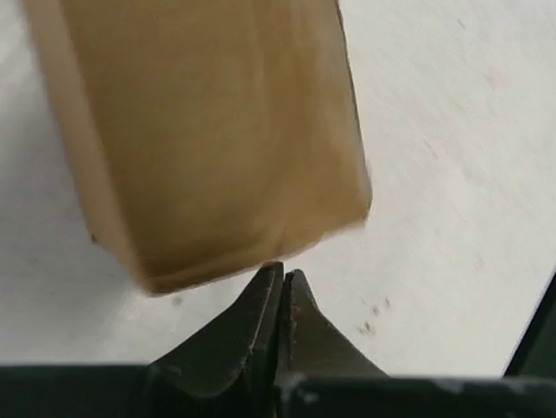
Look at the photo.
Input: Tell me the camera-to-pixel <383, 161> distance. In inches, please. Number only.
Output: 9.4
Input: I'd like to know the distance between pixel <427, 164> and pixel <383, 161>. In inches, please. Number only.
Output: 1.1
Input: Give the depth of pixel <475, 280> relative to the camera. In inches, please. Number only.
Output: 11.1
